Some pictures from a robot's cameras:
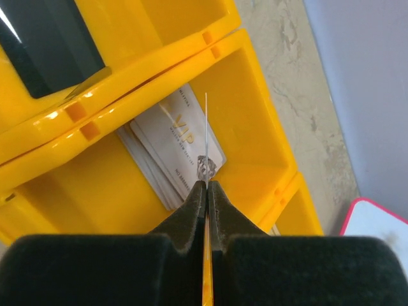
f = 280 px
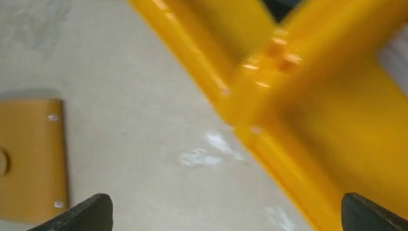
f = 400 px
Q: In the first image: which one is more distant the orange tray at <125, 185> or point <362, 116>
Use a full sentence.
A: Seen from the camera, of the orange tray at <125, 185> and point <362, 116> the further one is point <362, 116>.
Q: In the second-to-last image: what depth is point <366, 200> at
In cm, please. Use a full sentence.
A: The camera sees point <366, 200> at a depth of 43.8 centimetres.
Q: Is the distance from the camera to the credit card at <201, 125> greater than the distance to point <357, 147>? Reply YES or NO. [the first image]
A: NO
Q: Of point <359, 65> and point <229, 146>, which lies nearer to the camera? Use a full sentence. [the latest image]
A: Of point <229, 146> and point <359, 65>, the one nearer the lens is point <359, 65>.
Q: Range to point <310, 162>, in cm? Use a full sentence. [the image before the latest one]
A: The depth of point <310, 162> is 38.7 centimetres.
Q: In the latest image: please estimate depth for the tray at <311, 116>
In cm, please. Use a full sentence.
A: Seen from the camera, the tray at <311, 116> lies at a depth of 26.1 centimetres.
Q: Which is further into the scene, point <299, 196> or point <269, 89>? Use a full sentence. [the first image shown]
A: Between point <299, 196> and point <269, 89>, the greater distance from the camera belongs to point <269, 89>.
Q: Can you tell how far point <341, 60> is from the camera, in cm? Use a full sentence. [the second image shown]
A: Seen from the camera, point <341, 60> lies at a depth of 22.8 centimetres.
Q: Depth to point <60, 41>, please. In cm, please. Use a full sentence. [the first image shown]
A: From the look of it, point <60, 41> is 18.0 centimetres from the camera.
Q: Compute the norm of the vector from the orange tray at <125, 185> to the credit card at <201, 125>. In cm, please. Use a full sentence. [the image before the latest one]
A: The estimated distance from the credit card at <201, 125> to the orange tray at <125, 185> is 8.2 centimetres.
